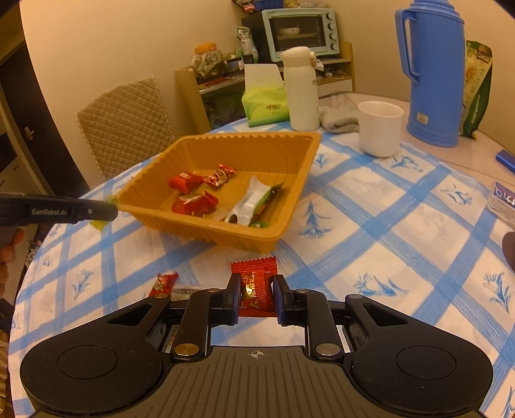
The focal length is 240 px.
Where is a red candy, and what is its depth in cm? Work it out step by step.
Position in the image: (186, 182)
Opposite edges: (174, 176), (197, 187)
Size in the image = √((197 - 174)² + (187 - 176)²) = 25 px
Physical size ≈ 4.3 cm
Distance = focal length × physical size / size in the image = 240 × 4.3 / 25 = 41.3 cm
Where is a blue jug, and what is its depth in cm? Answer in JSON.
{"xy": [435, 66], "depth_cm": 29.0}
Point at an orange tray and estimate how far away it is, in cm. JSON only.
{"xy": [276, 157], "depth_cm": 37.8}
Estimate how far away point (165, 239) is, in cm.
33.2
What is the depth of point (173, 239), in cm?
32.8
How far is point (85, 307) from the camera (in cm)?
26.4
